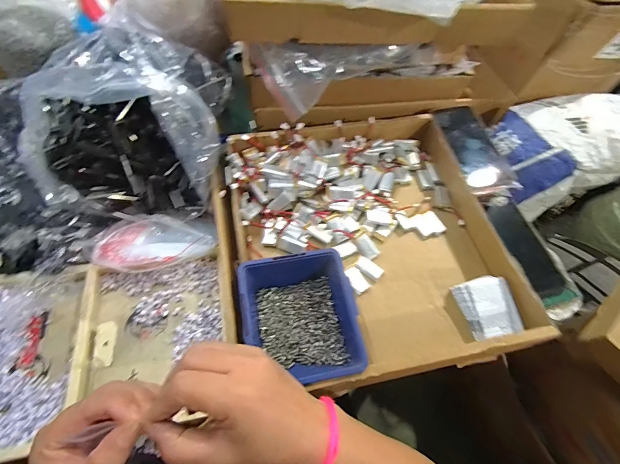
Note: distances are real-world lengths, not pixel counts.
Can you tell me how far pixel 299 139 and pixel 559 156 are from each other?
0.929m

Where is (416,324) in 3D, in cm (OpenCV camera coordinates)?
(13.9, 12.1, 41.4)

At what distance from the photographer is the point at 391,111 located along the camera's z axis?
562 millimetres

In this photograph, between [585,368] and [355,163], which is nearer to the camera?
[355,163]

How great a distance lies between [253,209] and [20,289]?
292 mm

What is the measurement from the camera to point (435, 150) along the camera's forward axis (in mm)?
534

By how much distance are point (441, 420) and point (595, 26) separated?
1.214 m

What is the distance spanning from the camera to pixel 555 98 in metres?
1.058

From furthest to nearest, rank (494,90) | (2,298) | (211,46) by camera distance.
1. (494,90)
2. (211,46)
3. (2,298)

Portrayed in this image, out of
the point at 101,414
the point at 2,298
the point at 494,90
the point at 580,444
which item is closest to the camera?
the point at 101,414

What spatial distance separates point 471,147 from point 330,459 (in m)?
1.108

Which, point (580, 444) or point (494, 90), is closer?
point (580, 444)

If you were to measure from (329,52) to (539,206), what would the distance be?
3.399 ft

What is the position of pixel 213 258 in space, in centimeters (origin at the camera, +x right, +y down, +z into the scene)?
(-12.8, 3.6, 42.3)

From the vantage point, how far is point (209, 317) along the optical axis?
0.387m

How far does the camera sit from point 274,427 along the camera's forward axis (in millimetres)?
198

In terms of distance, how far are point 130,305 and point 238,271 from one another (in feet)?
0.495

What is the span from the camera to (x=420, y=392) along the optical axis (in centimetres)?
96.8

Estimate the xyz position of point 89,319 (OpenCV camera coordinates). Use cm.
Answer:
(-25.6, 10.1, 36.9)

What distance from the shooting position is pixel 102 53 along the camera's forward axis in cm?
40.0

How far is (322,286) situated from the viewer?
0.404m

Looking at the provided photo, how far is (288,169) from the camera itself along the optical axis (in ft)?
1.546

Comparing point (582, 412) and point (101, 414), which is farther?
point (582, 412)
